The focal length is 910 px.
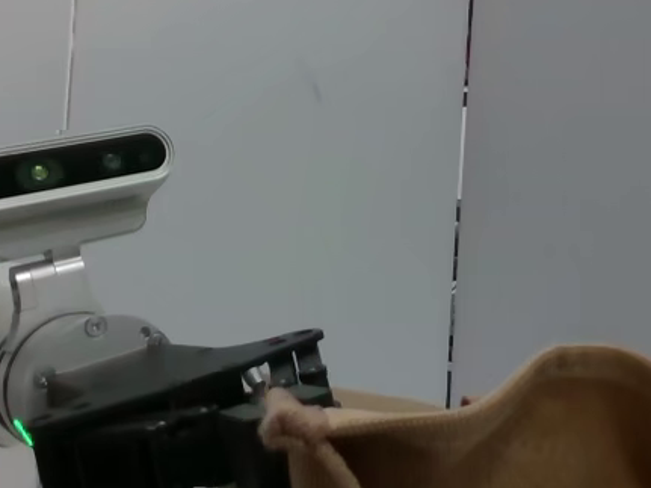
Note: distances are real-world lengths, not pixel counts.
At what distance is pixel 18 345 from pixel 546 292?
0.57 metres

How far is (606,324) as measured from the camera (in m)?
0.75

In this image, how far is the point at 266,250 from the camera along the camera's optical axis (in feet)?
2.89

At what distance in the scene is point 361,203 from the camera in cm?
91.2

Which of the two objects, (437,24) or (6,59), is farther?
(437,24)

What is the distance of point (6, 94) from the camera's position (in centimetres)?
78.6

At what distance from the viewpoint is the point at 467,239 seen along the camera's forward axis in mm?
933

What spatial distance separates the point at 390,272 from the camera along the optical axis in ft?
3.04

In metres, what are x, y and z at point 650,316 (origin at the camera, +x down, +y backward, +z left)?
(0.055, -0.711, -0.246)

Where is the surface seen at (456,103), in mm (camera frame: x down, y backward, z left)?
(-145, -944, -136)

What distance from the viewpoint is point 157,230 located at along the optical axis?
0.84m

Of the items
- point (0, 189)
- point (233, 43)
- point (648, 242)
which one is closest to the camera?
point (0, 189)

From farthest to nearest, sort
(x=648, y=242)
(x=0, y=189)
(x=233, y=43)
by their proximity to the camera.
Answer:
(x=233, y=43) → (x=648, y=242) → (x=0, y=189)

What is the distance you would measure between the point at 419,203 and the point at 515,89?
148 millimetres

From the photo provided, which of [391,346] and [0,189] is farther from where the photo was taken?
[391,346]

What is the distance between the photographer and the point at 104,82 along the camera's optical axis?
816 millimetres

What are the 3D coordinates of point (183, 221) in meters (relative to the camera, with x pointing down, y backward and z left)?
(-0.021, -0.849, 0.132)

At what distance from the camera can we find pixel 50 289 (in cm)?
35.0

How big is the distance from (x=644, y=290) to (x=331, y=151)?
0.32 m

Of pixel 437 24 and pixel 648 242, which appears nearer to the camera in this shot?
pixel 648 242

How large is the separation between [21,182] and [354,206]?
0.60 metres

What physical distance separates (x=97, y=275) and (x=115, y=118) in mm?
143

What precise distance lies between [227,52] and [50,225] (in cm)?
54.3
